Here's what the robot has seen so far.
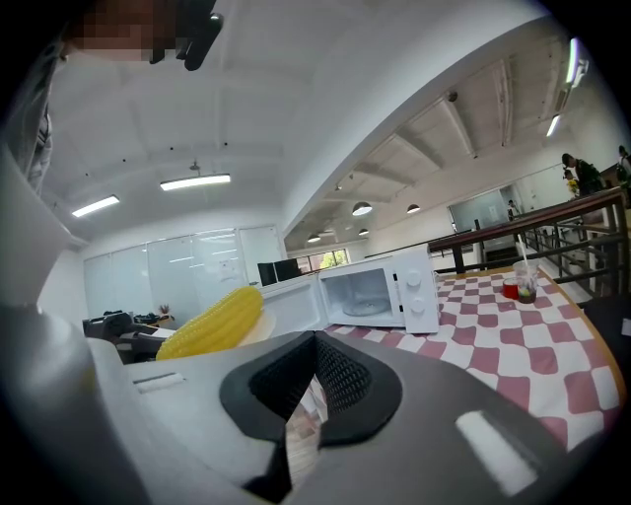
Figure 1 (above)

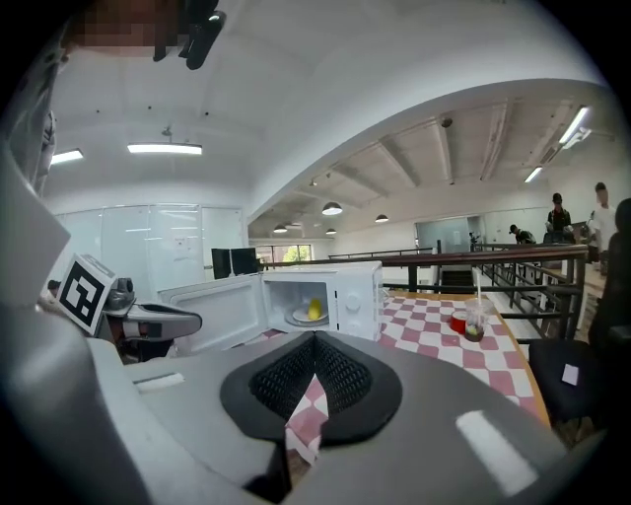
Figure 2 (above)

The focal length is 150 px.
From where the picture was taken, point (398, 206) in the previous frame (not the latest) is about 5.39 m away.
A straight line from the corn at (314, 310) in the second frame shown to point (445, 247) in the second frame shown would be 5.87 m long.
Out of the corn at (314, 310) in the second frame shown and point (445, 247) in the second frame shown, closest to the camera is the corn at (314, 310) in the second frame shown.
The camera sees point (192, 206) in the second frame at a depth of 2.56 m.
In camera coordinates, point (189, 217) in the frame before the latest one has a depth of 2.79 m.
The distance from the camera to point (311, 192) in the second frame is 4.74 m.
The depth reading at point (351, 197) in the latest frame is 5.48 m.
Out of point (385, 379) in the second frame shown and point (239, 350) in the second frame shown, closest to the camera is point (385, 379) in the second frame shown.
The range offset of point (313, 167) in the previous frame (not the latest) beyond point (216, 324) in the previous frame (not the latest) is 2.03 m.
